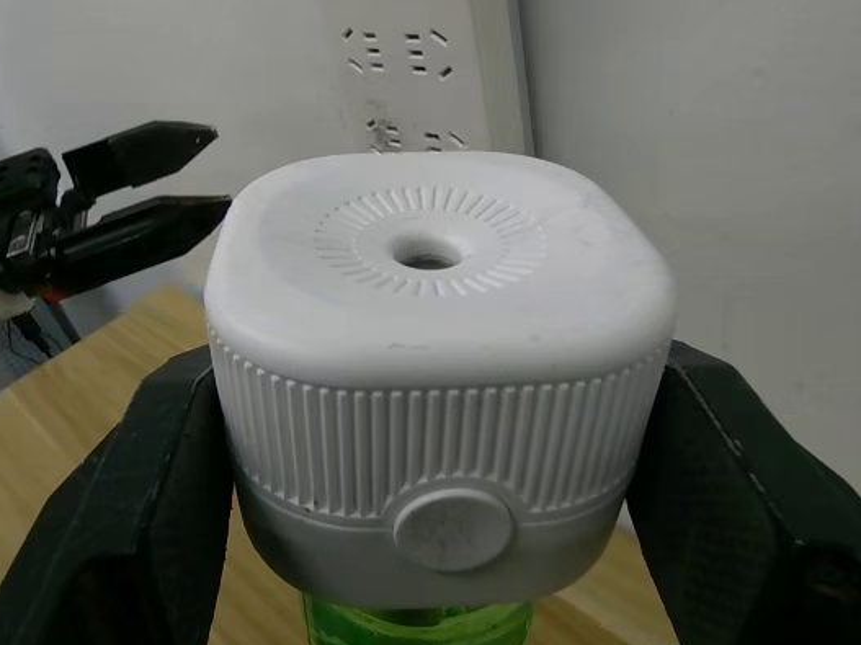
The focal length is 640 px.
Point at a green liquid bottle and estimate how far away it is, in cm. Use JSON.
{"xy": [415, 637], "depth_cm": 8.8}
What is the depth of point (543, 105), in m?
0.268
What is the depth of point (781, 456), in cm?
6.4
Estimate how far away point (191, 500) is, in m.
0.070
